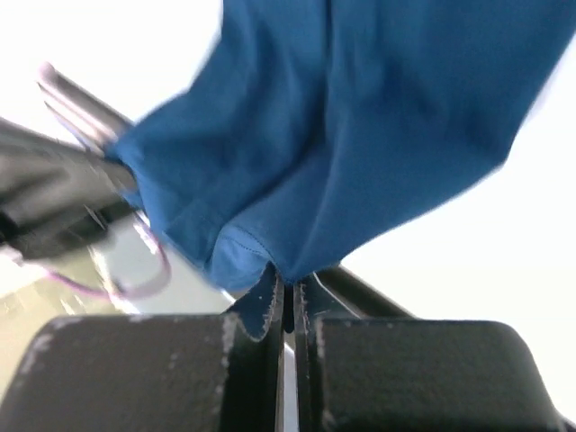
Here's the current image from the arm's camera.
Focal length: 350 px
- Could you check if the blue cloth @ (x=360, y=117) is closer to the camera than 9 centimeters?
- no
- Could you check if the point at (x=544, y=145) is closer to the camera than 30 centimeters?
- yes
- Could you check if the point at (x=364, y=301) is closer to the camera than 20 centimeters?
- no
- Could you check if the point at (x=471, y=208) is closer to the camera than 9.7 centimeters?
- no
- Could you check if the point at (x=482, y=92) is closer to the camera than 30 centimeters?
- yes
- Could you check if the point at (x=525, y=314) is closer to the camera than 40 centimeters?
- yes
